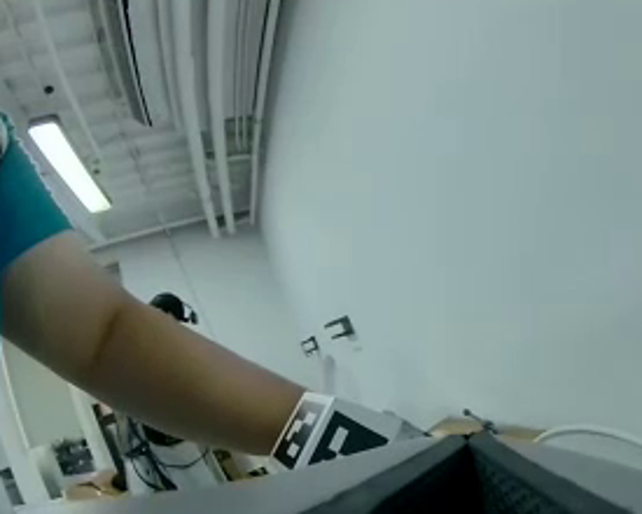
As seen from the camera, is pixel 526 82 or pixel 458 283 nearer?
pixel 526 82

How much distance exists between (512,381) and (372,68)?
0.913 metres

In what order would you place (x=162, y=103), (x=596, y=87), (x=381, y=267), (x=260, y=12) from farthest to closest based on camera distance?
(x=162, y=103)
(x=260, y=12)
(x=381, y=267)
(x=596, y=87)

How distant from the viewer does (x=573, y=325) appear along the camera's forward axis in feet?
1.577

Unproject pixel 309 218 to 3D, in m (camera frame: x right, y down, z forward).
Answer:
(-0.065, -0.203, 1.949)

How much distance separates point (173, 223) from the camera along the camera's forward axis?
3816mm

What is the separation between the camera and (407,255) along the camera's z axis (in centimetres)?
100.7

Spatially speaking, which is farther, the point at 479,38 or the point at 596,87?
the point at 479,38

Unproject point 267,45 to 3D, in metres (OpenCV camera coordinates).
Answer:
(-0.327, -1.038, 1.722)

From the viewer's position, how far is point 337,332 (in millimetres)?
1893

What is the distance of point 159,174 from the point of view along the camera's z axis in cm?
326.1

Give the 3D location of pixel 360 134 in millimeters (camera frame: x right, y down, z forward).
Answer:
(111, -392, 1117)

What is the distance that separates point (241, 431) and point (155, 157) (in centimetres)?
314.7

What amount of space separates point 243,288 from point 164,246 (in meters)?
0.965

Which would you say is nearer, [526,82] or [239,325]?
[526,82]

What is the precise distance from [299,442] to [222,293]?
361.5 cm

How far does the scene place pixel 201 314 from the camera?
3631 millimetres

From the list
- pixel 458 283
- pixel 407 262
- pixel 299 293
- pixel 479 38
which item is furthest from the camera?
pixel 299 293

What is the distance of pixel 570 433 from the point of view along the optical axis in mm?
291

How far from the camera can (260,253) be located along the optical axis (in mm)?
3904

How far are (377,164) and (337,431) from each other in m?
0.917

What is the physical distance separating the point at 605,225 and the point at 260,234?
375.1 cm

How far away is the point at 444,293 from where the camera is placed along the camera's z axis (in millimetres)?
862
